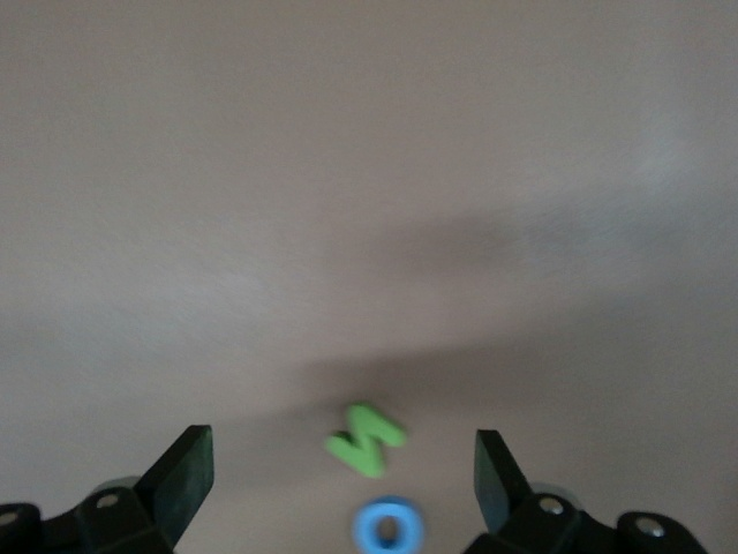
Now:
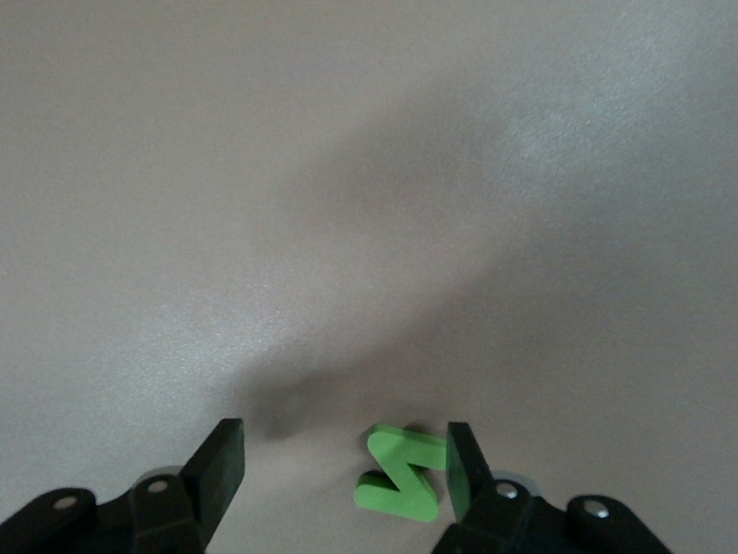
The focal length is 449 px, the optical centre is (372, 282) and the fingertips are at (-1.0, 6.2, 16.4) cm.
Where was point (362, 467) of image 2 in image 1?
[335, 425]
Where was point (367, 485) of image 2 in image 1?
[334, 437]
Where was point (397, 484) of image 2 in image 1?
[358, 444]
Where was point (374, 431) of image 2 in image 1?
[356, 404]
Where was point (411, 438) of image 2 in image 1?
[379, 418]
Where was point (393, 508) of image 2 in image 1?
[348, 458]
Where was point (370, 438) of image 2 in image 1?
[351, 408]
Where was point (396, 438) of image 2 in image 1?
[369, 414]
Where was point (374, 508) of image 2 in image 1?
[334, 453]
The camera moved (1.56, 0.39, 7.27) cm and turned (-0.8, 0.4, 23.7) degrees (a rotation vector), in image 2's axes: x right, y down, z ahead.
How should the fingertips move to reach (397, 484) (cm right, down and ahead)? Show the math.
In image 1: (358, 444)
Lens distortion: small
Corrected for the turn = (358, 444) rotated by (0.8, -0.4, -23.7) degrees = (420, 430)
Parallax in y = 430 - 484 = -54 px
Pixels from centre = 430 - 282 = 148 px
Depth = (focal length * move down - pixels from centre * move ahead) / parallax = (449 * 0.39 - 148 * 7.27) / (-54) = (175.11 - 1075.96) / (-54) = -900.85 / (-54) = 16.7 cm
Right of the camera = (x - centre x) * depth / focal length = (397 - 372) * 16.7 / 449 = 0.9 cm
Down from the camera = (y - centre y) * depth / focal length = (484 - 282) * 16.7 / 449 = 7.5 cm
Offset = (right, down, depth) - fingertips = (0.9, 7.5, 16.7) - (-1.0, 6.2, 16.4) = (1.9, 1.3, 0.3) cm
Between the fingers? maybe
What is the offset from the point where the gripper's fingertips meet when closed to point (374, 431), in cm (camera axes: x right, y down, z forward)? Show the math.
In image 1: (356, 404)
Lens distortion: small
Corrected for the turn = (356, 404) rotated by (0.8, -0.4, -23.7) degrees = (402, 394)
Parallax in y = 394 - 431 = -37 px
Pixels from centre = 394 - 282 = 112 px
Depth = (focal length * move down - pixels from centre * move ahead) / parallax = (449 * 0.39 - 112 * 7.27) / (-37) = (175.11 - 814.24) / (-37) = -639.13 / (-37) = 17.3 cm
Right of the camera = (x - centre x) * depth / focal length = (374 - 372) * 17.3 / 449 = 0.1 cm
Down from the camera = (y - centre y) * depth / focal length = (431 - 282) * 17.3 / 449 = 5.7 cm
Offset = (right, down, depth) - fingertips = (0.1, 5.7, 17.3) - (-1.0, 6.2, 16.4) = (1.1, -0.5, 0.9) cm
Between the fingers? maybe
